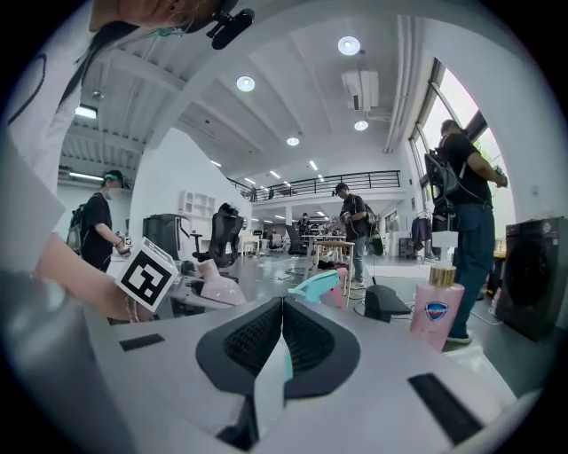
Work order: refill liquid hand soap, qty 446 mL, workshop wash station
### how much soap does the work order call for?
446 mL

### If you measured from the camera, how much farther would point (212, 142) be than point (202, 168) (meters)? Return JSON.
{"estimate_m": 2.27}

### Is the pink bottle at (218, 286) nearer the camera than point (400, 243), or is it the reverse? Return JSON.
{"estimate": "pink bottle at (218, 286)"}

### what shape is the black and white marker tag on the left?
Square

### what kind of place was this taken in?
It's a large, bright indoor workspace with white walls, a high ceiling and a railed upper level.

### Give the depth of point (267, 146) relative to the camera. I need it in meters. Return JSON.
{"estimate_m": 6.79}

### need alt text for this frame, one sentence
Fisheye view from a gripper in a bright, open workspace, with several people standing around wearing backpacks.

